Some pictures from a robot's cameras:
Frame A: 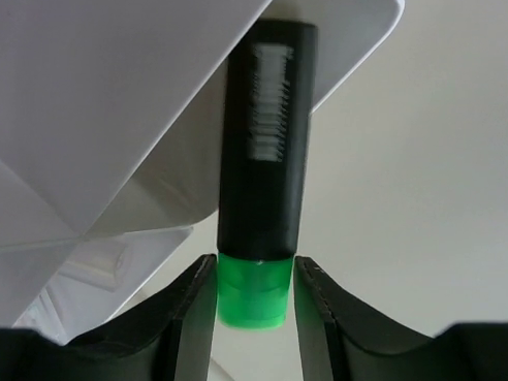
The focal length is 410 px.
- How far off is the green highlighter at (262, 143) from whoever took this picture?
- That's 4.5 in.
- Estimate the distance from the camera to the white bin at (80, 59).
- 3.4 in.
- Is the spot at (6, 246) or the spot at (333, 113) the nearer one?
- The spot at (6, 246) is closer to the camera.
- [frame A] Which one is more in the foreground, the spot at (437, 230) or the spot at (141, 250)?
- The spot at (141, 250) is closer to the camera.
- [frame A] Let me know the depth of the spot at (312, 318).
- 3.9 in, roughly.
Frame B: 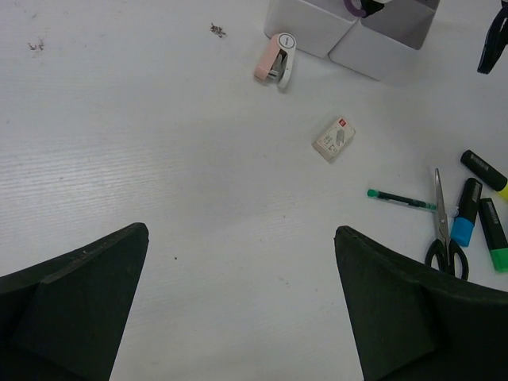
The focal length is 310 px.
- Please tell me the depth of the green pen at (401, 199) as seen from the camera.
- The camera is 15.7 in from the green pen at (401, 199).
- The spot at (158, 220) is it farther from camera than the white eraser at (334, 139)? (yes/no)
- No
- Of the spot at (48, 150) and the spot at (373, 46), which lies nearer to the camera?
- Going with the spot at (48, 150).
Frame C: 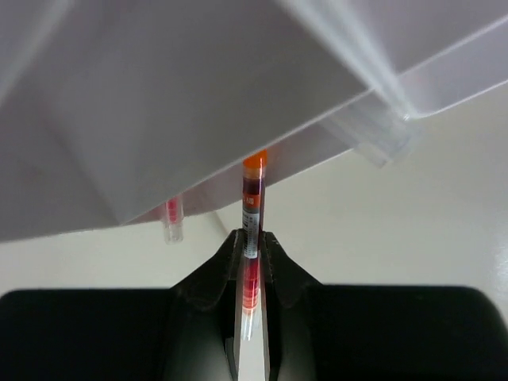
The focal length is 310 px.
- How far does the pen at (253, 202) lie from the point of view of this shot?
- It's 5.5 in away.
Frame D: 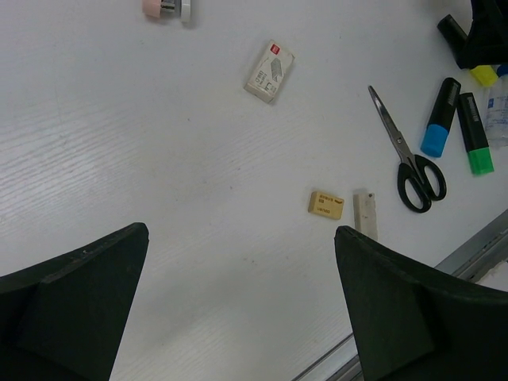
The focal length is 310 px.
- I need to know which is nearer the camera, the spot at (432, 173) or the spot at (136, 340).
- The spot at (136, 340), I think.
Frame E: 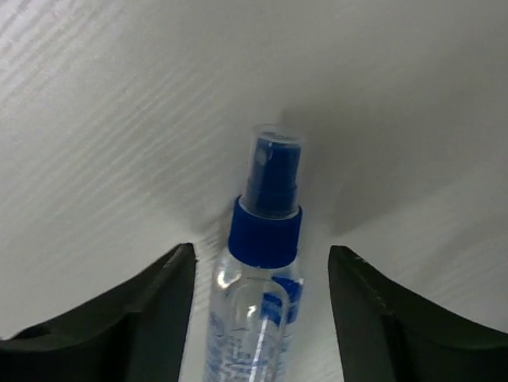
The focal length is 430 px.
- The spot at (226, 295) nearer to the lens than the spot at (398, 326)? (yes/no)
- No
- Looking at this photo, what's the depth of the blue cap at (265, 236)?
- 5.0 in, roughly.
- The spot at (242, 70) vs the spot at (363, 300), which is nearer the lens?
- The nearer one is the spot at (363, 300).
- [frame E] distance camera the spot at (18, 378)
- Looks like 1.9 in.
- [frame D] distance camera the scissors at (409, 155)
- Roughly 14.0 in.
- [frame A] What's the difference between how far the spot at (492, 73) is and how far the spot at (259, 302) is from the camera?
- 3.8 in behind.
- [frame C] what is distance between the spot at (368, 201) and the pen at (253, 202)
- My estimate is 9.8 in.
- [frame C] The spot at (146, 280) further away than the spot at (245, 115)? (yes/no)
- Yes
